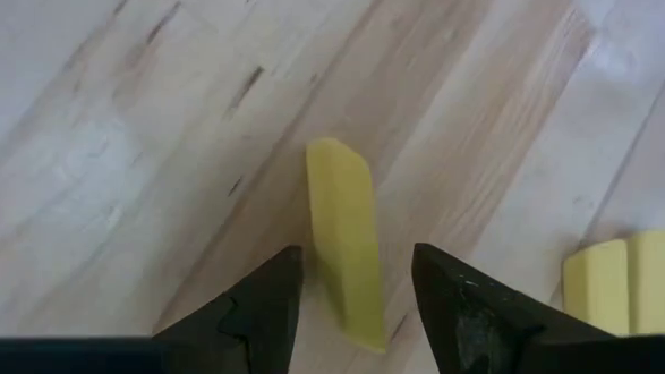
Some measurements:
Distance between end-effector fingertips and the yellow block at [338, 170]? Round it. Around 0.03 m, I'd say.
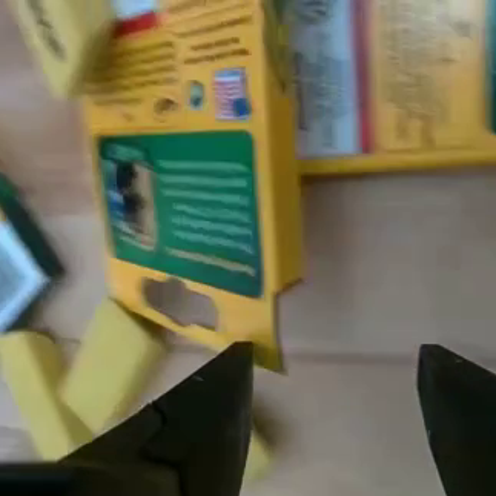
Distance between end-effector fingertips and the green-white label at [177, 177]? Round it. Around 0.05 m, I'd say.
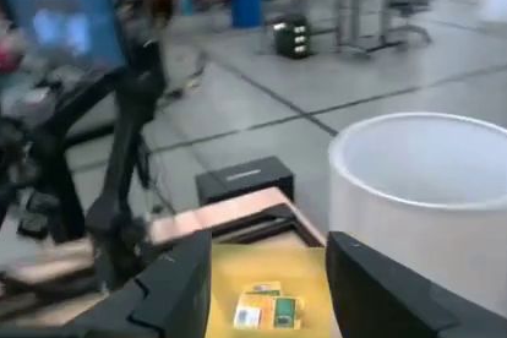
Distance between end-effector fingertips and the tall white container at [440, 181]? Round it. Around 0.33 m, I'd say.
